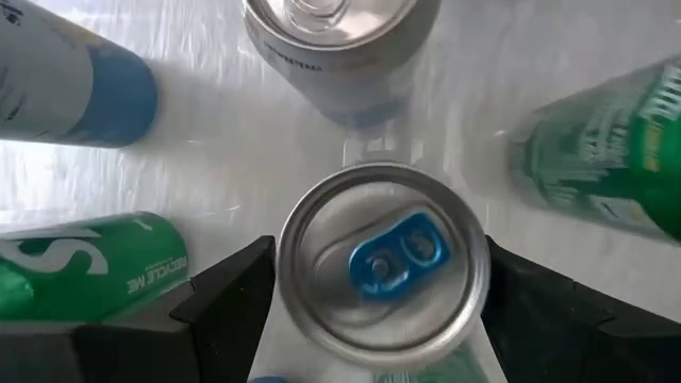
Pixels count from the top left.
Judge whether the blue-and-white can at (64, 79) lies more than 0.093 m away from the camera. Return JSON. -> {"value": true}
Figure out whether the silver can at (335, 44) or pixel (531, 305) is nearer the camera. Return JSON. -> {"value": "pixel (531, 305)"}
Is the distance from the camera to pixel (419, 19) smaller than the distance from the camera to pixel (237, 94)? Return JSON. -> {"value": true}
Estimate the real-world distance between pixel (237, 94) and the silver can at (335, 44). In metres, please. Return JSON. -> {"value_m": 0.144}
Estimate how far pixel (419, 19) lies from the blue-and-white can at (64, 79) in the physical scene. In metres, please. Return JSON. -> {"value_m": 0.161}
